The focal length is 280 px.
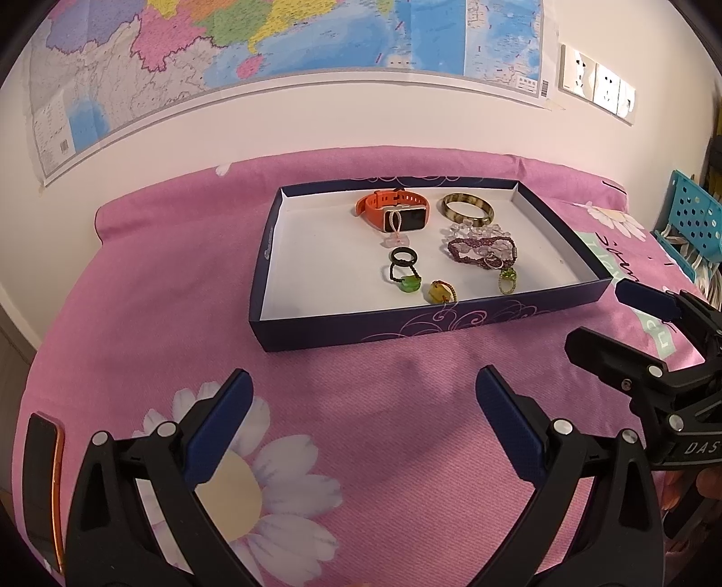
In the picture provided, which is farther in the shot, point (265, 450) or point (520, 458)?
point (265, 450)

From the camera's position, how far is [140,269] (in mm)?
235

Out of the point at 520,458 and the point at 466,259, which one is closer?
the point at 520,458

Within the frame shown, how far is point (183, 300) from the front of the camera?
20.2cm

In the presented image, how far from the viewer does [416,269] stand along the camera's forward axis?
223mm

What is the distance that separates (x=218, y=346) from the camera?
17.2 centimetres

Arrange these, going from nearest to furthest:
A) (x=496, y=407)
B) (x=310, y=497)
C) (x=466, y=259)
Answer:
1. (x=496, y=407)
2. (x=310, y=497)
3. (x=466, y=259)

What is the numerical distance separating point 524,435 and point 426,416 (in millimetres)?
82

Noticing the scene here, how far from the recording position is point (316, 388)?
0.154 meters

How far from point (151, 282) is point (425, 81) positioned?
400 mm

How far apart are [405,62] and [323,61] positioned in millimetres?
102

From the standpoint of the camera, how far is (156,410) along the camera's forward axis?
13.2cm

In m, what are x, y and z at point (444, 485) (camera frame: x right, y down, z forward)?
(0.041, 0.099, 0.112)

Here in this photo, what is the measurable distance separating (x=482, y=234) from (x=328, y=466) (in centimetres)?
23.3

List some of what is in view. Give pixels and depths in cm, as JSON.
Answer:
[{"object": "navy tray", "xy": [432, 318], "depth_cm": 16.7}, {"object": "orange watch", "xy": [391, 211], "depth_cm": 24.3}]

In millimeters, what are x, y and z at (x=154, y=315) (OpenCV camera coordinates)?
(-181, 21, 189)

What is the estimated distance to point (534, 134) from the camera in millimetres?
330

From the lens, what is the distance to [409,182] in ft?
0.956
